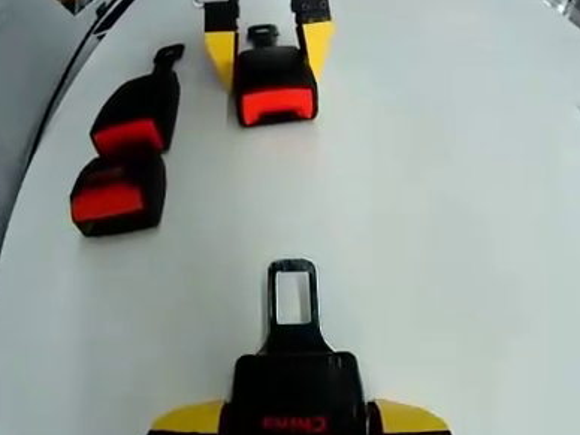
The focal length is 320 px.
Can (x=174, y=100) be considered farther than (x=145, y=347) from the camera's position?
Yes

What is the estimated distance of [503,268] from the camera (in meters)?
0.153

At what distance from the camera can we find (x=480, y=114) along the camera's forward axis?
0.226 meters

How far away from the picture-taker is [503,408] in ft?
0.365

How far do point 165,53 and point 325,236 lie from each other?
9.22 inches

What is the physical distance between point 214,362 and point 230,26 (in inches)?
7.86

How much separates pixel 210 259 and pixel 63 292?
0.303 ft

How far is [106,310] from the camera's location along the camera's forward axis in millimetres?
140

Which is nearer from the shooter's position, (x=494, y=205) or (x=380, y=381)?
(x=380, y=381)

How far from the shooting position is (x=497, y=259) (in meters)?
0.156

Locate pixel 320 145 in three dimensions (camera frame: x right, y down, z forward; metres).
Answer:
(0.019, -0.046, 0.197)

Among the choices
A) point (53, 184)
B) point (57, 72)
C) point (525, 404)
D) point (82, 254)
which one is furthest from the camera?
point (57, 72)

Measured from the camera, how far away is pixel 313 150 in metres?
0.195

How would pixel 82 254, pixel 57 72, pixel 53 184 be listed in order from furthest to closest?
1. pixel 57 72
2. pixel 53 184
3. pixel 82 254

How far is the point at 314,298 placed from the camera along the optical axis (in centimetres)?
13.9

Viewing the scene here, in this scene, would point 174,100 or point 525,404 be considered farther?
point 174,100

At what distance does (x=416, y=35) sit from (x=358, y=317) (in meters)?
0.312

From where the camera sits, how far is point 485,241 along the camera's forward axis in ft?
0.533

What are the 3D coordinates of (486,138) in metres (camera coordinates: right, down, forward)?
(0.153, -0.069, 0.211)

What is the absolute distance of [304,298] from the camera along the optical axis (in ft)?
0.464

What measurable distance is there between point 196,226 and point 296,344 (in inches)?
3.32

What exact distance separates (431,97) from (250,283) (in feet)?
0.678

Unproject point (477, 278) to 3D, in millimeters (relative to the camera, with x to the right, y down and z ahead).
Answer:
(103, 30, 150)
